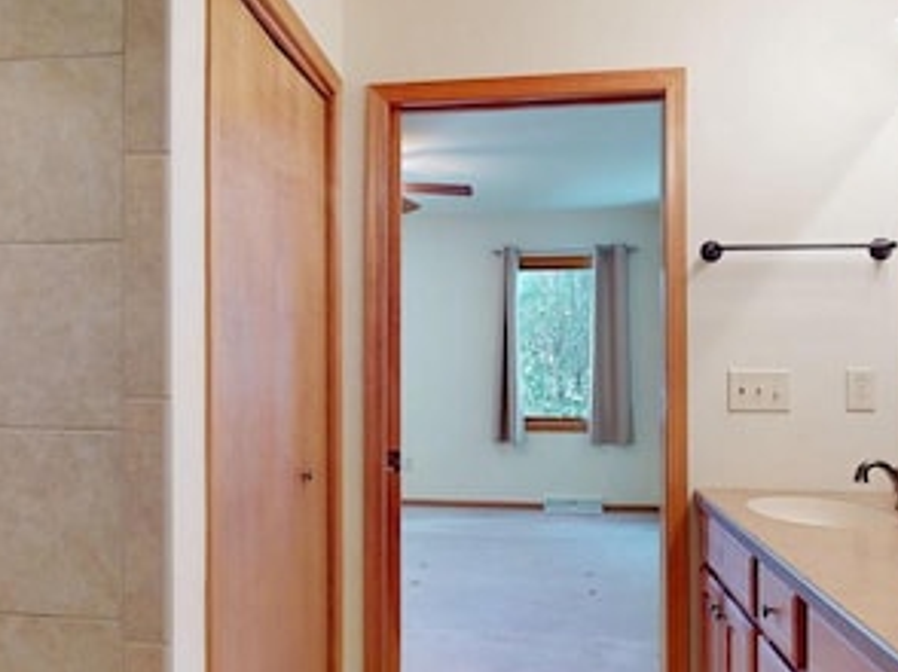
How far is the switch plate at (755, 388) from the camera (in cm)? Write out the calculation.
Endpoints: (726, 391), (791, 391)
Actual size ~ 18.4 cm
Apparent size = 791 - 726 = 65 px
Focal length ~ 830 px
Depth = focal length * actual size / apparent size = 830 * 18.4 / 65 = 235.0 cm
